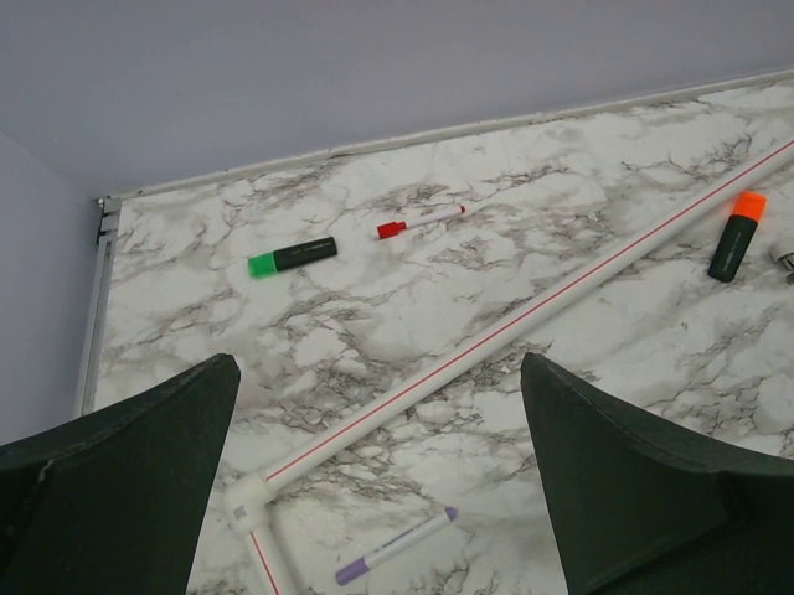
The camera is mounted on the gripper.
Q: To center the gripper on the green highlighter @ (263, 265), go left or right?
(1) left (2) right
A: (1)
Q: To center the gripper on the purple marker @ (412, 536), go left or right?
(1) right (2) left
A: (1)
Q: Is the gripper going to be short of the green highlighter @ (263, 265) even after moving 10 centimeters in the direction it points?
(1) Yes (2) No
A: (1)
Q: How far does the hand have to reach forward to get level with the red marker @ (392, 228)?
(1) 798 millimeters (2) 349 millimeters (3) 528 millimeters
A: (2)
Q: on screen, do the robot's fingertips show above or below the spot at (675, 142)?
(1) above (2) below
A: (2)
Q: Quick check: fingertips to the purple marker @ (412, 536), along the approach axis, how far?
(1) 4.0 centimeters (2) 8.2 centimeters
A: (1)
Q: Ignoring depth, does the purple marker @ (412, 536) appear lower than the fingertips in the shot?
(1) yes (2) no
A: (1)
